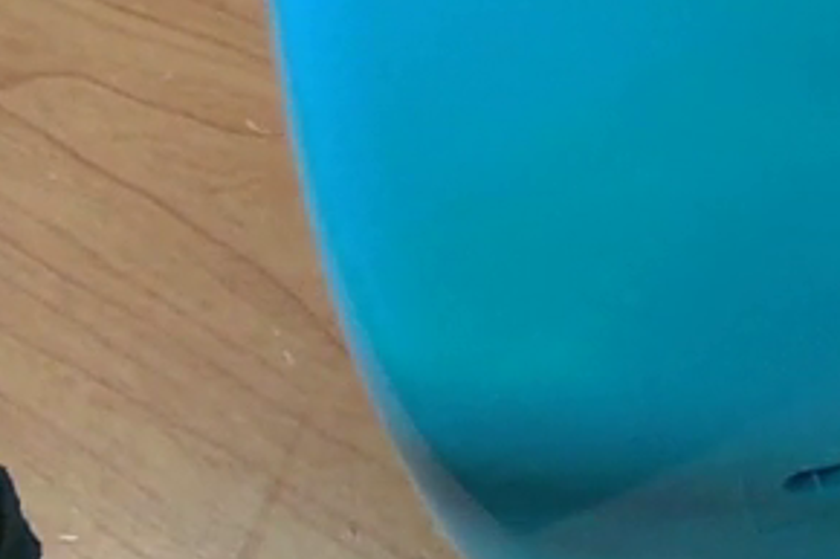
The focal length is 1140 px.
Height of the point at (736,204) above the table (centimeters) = 8.7
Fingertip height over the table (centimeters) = 7.8
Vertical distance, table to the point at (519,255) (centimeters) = 8.9
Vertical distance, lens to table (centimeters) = 17.7
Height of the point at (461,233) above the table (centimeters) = 9.2
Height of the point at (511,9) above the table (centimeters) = 10.4
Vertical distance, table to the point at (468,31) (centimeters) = 10.4
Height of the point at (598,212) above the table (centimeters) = 9.0
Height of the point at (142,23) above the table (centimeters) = 0.0
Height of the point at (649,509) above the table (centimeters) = 6.0
